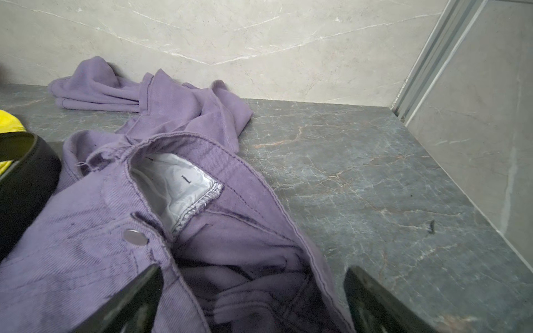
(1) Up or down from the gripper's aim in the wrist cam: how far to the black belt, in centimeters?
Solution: 0.4 up
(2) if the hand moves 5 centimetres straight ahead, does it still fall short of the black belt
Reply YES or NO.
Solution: YES
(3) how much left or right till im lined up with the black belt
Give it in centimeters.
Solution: 22.4 left
